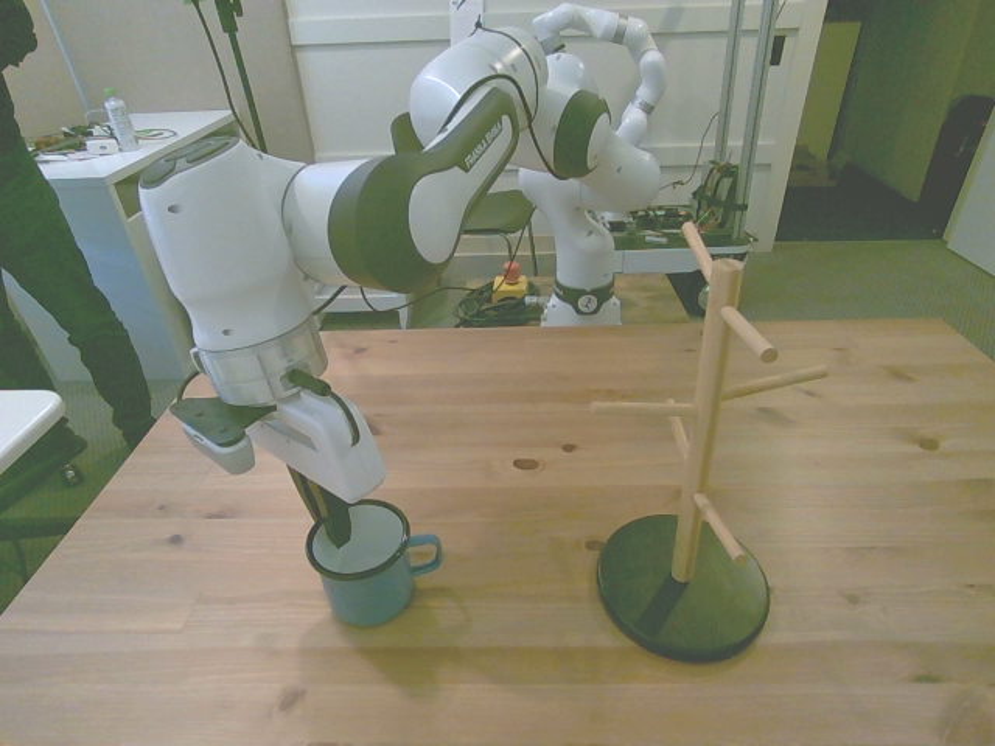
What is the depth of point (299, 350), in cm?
44.4
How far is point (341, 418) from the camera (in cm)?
41.6
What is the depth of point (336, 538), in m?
0.55
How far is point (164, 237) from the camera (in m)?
0.39
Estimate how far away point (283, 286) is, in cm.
42.9
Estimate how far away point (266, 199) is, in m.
0.41
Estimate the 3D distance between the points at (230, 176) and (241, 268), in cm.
5.8
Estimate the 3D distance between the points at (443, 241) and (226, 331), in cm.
16.5
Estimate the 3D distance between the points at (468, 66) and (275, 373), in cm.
34.4
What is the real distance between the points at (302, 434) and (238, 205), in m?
0.17
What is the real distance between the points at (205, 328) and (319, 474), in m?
0.13
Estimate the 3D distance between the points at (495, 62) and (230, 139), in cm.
30.6
